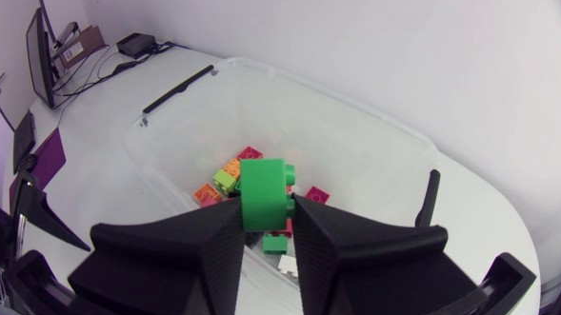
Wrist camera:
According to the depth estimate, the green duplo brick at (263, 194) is nine centimetres from the camera.
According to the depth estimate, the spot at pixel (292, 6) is thirty-eight centimetres from the camera.
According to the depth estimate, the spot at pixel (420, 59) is thirty-one centimetres from the camera.
